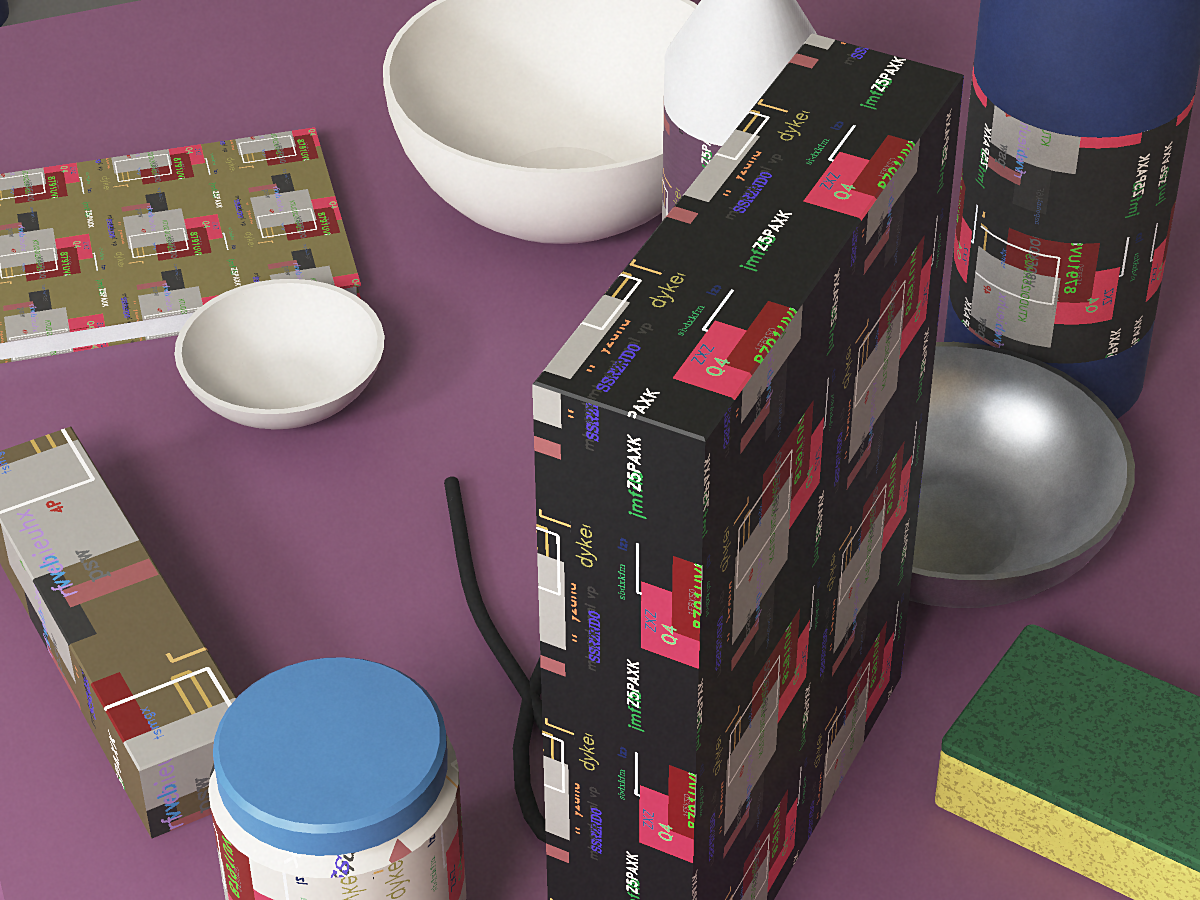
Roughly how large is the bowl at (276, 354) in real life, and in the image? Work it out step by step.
Physical size ≈ 8.8 cm
Edge pixels: (175, 354), (381, 354)
Apparent size = 381 − 175 = 206 px
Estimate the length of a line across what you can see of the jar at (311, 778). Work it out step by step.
Physical size ≈ 8.0 cm
Edge pixels: (210, 778), (458, 778)
Apparent size = 458 − 210 = 248 px
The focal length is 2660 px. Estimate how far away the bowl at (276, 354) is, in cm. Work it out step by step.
Depth = focal length × physical size / apparent size = 2660 × 8.8 / 206 = 113.6 cm
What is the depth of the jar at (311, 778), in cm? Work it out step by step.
Depth = focal length × physical size / apparent size = 2660 × 8.0 / 248 = 85.8 cm
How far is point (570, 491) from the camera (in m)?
0.75
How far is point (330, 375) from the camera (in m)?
1.16
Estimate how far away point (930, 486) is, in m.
1.10
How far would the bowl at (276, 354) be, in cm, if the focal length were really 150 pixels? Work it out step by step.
Depth = focal length × physical size / apparent size = 150 × 8.8 / 206 = 6.4 cm
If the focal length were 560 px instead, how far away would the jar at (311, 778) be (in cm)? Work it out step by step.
Depth = focal length × physical size / apparent size = 560 × 8.0 / 248 = 18.1 cm
